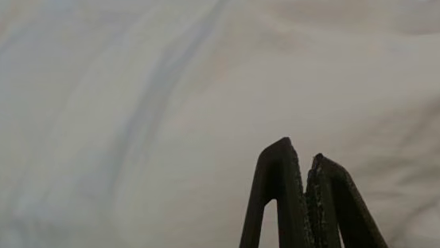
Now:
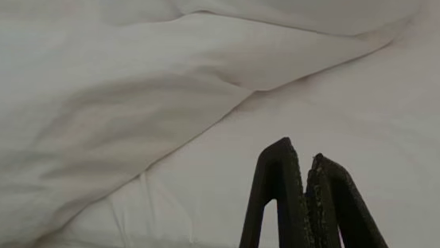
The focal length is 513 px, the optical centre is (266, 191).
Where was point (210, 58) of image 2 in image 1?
out of view
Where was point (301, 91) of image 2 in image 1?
out of view
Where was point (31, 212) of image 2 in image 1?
[385, 219]
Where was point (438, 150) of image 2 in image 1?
out of view
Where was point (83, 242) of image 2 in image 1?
out of view
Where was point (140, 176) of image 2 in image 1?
out of view
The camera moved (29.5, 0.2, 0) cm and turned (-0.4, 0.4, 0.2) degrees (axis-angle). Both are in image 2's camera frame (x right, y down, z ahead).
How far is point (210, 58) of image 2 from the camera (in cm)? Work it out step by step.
Same point in image 1: out of view, so can't triangulate
Estimated depth ~ 46.9 cm
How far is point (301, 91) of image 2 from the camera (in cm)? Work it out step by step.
Same point in image 1: out of view, so can't triangulate
Estimated depth ~ 56.6 cm
